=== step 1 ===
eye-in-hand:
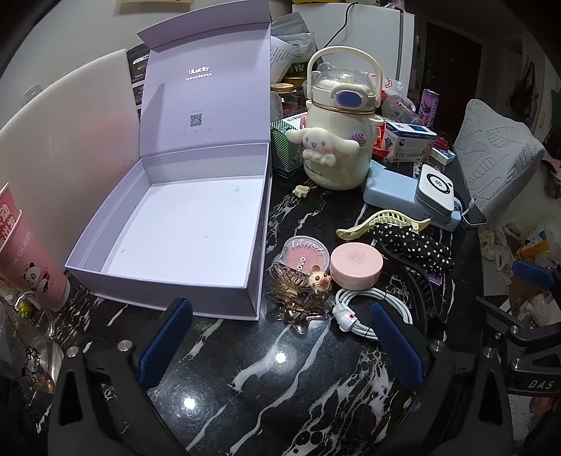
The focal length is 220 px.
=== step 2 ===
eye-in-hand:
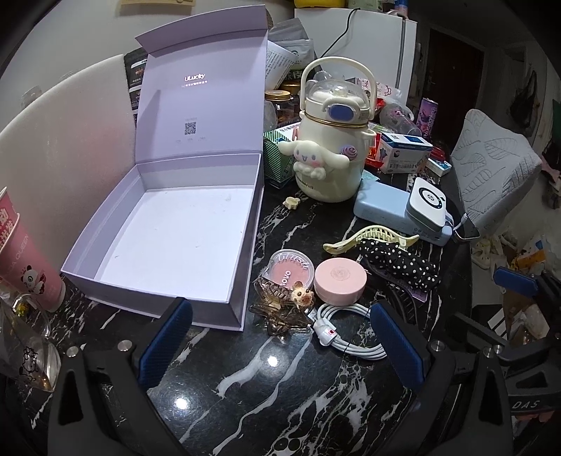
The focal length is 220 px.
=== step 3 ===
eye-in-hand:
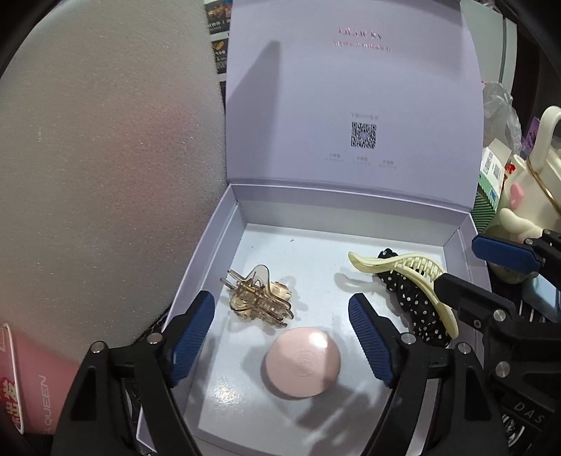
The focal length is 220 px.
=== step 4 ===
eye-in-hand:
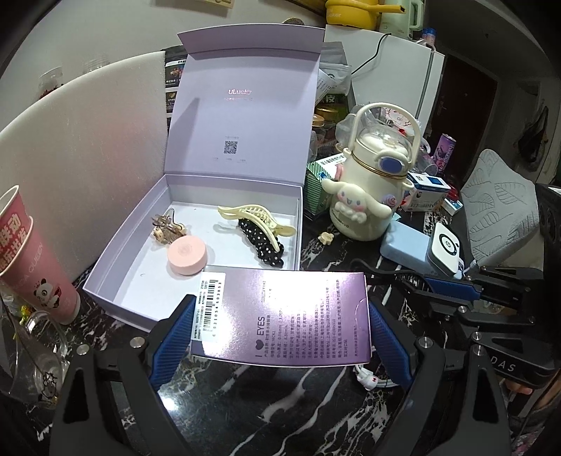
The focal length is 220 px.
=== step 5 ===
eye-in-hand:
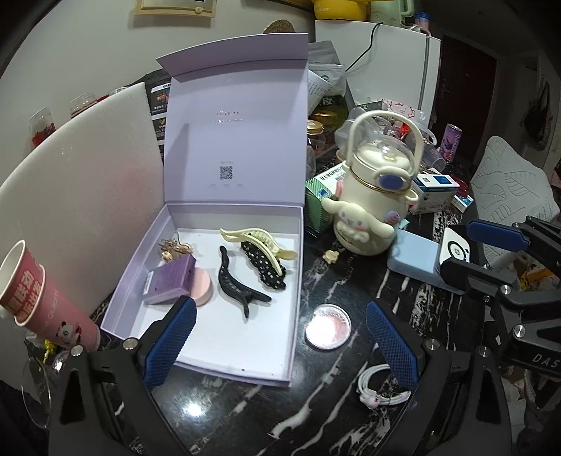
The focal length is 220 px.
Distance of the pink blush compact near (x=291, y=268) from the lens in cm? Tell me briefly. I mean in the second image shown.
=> 22.0 cm, roughly.
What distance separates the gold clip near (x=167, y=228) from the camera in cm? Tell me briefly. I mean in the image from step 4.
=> Roughly 26.0 cm from the viewpoint.
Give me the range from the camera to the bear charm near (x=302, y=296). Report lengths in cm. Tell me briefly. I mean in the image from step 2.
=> The depth is 17.5 cm.
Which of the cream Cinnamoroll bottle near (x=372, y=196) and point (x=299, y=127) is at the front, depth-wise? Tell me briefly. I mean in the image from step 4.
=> The cream Cinnamoroll bottle near (x=372, y=196) is closest.
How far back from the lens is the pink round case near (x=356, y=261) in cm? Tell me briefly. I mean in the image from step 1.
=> Approximately 18.9 cm.
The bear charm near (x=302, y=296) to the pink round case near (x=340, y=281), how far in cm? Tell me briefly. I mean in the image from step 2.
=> 4.1 cm or so.
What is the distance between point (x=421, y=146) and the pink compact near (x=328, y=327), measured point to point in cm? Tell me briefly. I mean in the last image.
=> Best guess: 24.2 cm.
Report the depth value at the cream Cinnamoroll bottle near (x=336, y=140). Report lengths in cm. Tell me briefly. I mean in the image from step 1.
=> 21.5 cm or so.
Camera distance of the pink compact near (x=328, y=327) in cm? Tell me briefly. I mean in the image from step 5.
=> Around 22.9 cm.
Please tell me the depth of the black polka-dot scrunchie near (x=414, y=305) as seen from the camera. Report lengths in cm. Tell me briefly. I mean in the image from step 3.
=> 11.4 cm from the camera.
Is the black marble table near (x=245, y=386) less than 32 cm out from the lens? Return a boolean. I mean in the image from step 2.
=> True
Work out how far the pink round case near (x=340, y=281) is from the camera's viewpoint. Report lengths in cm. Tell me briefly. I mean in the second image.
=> 19.0 cm.
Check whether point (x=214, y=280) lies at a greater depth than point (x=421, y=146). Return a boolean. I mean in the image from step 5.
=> True
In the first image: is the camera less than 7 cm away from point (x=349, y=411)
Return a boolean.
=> False
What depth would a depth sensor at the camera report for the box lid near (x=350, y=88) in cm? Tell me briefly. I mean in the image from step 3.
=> About 10.5 cm from the camera.
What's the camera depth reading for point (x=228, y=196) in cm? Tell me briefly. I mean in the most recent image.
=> Approximately 30.2 cm.
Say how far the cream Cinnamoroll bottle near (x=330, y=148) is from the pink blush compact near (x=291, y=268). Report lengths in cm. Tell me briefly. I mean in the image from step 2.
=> About 14.2 cm.
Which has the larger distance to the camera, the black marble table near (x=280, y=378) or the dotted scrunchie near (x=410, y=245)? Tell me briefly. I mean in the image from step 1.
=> The dotted scrunchie, it's more distant.
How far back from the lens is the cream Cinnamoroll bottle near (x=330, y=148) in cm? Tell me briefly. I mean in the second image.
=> It's 22.6 cm away.
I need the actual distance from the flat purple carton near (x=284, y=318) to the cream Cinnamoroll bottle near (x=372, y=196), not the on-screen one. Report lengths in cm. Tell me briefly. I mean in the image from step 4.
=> Around 19.6 cm.
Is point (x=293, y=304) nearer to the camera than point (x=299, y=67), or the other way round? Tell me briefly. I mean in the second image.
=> Pretty sure it's point (x=293, y=304).
